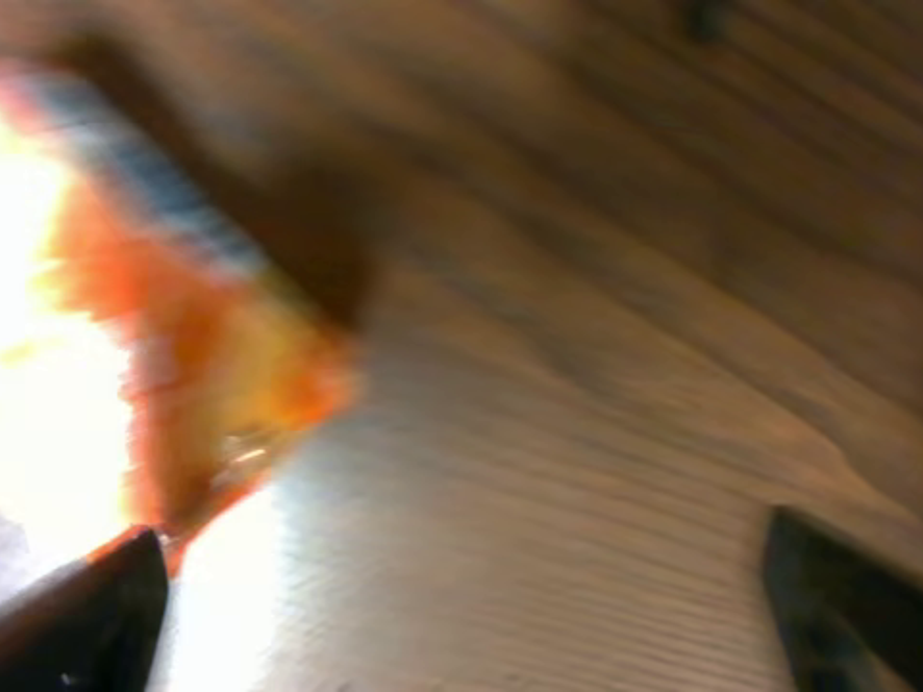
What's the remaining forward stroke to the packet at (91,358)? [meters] 0.010
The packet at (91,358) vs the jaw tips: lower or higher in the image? higher
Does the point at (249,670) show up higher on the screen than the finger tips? nope
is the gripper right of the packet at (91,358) yep
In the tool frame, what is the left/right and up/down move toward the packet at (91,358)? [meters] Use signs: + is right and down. [-0.053, -0.031]
